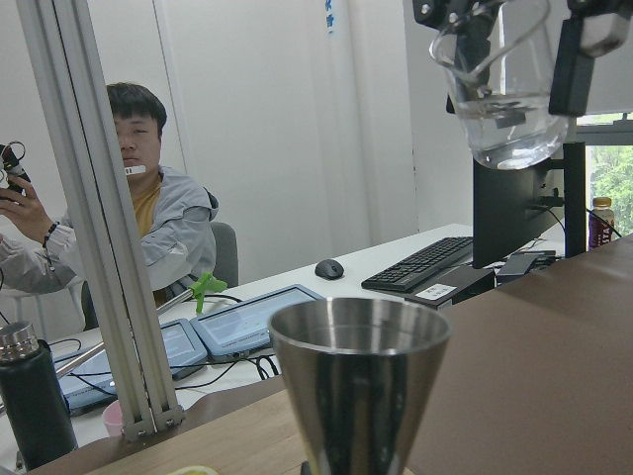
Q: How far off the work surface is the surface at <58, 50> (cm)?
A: 41.8 cm
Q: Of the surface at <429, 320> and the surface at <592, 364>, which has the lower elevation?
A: The surface at <592, 364>
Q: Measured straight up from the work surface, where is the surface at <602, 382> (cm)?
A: 0.0 cm
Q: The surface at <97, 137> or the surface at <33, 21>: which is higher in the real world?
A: The surface at <33, 21>
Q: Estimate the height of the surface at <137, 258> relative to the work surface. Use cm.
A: 19.9 cm
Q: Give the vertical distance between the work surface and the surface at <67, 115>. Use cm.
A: 35.7 cm
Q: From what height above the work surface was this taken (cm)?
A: 34.9 cm
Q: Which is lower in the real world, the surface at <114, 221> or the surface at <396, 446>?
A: The surface at <396, 446>
